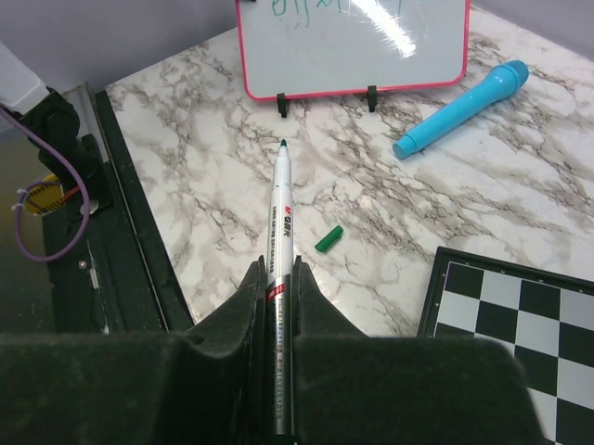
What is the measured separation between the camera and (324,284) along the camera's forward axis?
1.407 ft

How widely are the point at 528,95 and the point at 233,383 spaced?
64.8 centimetres

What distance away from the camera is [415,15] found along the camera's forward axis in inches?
20.23

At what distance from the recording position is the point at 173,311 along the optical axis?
448mm

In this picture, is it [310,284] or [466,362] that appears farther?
[310,284]

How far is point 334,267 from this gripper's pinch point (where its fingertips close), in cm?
29.5

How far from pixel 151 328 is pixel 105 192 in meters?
0.257

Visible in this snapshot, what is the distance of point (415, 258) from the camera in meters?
0.427

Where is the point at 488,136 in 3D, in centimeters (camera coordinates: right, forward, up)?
(26.7, 51.1, 12.4)

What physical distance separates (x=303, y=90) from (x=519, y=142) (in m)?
0.323

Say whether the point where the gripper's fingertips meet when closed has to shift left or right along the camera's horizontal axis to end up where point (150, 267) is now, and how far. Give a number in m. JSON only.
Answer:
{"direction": "left", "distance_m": 0.195}

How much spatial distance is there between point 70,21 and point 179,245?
21.09 inches

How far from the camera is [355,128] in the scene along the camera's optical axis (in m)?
0.565

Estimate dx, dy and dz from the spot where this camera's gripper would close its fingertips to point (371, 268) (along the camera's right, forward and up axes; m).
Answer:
(0.091, 0.281, -0.032)

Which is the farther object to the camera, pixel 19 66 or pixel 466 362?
pixel 19 66

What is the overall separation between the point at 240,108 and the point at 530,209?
1.552ft

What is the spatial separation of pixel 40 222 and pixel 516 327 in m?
0.656

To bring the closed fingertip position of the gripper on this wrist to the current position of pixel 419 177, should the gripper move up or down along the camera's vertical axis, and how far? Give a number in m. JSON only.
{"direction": "up", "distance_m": 0.083}

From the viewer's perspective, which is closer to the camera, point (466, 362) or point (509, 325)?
point (466, 362)

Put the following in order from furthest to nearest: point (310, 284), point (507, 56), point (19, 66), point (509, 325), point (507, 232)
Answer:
point (507, 56)
point (19, 66)
point (507, 232)
point (509, 325)
point (310, 284)

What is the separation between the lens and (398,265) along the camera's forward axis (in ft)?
1.398

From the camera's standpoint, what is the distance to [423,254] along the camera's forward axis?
0.429 m

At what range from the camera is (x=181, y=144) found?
24.13 inches

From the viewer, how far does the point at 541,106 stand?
0.528 meters

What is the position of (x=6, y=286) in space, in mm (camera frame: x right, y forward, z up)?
(-408, 502, -86)

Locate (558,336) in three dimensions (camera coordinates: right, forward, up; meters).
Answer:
(0.242, 0.336, -0.104)

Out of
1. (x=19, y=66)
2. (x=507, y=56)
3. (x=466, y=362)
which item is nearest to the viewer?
(x=466, y=362)
